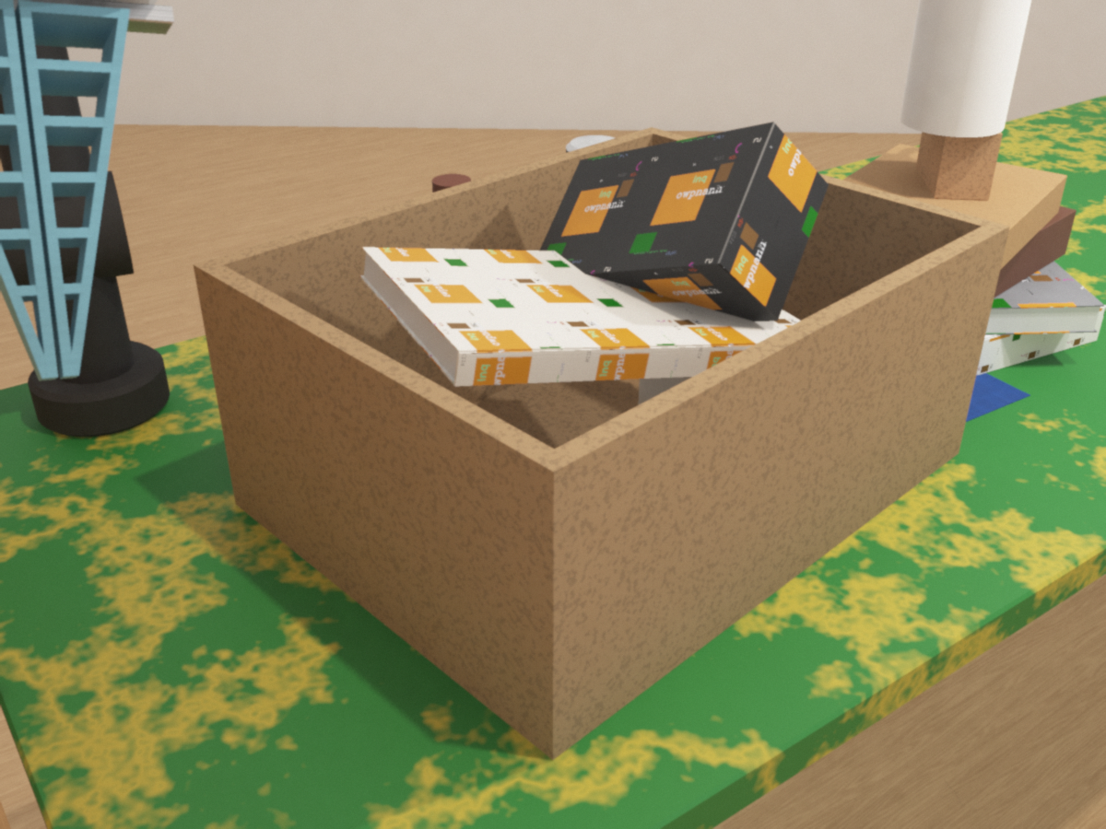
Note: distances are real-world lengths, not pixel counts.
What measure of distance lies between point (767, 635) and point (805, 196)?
25.7 cm

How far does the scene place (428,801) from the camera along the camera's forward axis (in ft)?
1.707

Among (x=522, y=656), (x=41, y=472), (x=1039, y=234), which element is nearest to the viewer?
(x=522, y=656)

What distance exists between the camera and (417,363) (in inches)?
30.59

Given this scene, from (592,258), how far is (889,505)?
25.5 centimetres

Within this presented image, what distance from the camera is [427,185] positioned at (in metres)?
3.761

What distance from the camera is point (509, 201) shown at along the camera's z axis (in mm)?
781

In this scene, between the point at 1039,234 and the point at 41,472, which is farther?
the point at 1039,234

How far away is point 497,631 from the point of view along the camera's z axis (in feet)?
1.757

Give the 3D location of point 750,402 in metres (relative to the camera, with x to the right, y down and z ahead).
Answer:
(0.098, -0.006, 0.547)

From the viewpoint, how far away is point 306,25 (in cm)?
416.0

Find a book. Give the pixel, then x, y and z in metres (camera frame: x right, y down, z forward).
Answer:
(547,319), at (-0.003, -0.052, 0.603)

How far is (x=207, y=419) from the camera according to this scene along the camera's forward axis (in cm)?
82.0

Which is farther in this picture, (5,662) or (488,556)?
(5,662)

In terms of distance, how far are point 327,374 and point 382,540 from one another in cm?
9.4

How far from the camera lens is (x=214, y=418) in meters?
0.821

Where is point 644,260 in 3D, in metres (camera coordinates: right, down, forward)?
(0.054, -0.092, 0.655)

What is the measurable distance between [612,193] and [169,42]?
401.5 cm
